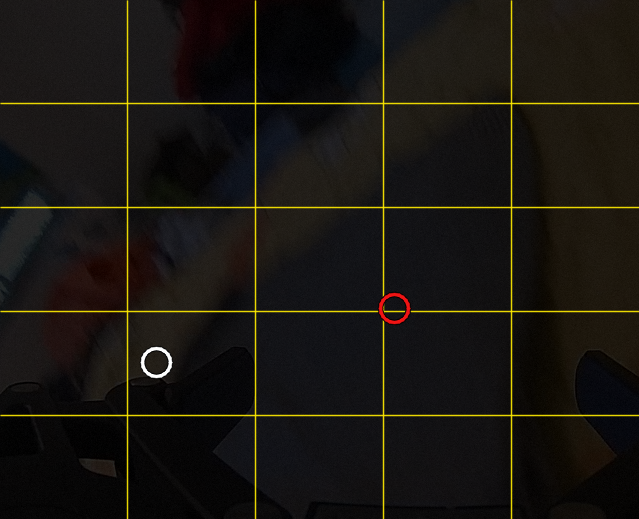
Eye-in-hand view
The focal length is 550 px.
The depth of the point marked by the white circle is 0.672 m.
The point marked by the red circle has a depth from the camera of 0.286 m.
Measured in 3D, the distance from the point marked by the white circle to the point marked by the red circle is 0.469 m.
